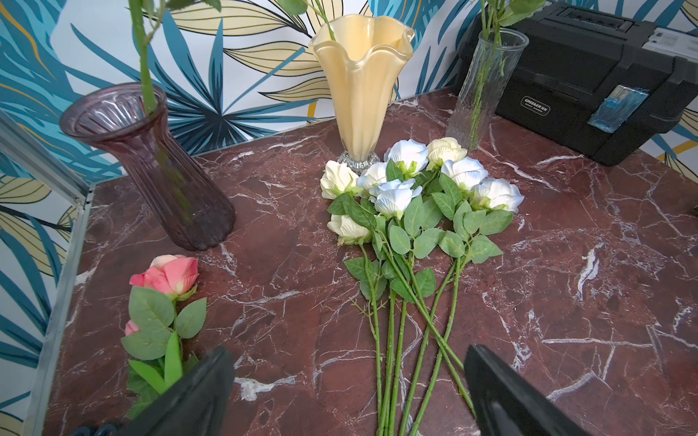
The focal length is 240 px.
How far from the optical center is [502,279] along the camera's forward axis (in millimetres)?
380

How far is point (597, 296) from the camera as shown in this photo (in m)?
0.366

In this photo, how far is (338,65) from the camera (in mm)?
327

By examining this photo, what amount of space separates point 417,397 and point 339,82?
40.0cm

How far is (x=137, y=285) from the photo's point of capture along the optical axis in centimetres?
32.7

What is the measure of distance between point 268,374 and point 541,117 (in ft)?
2.344

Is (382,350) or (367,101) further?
(367,101)

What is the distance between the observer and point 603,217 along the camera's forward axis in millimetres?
447

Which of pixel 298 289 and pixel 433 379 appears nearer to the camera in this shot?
pixel 433 379

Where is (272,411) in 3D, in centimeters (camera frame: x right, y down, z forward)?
(-9.0, 21.5, 28.8)

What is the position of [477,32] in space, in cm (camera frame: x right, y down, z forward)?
(29.2, -39.1, 55.2)

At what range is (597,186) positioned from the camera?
49.0cm

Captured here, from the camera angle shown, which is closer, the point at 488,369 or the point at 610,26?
the point at 488,369

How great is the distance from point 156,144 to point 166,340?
223 mm

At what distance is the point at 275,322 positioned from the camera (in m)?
0.343

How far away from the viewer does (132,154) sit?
0.264m

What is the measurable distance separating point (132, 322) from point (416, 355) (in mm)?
367
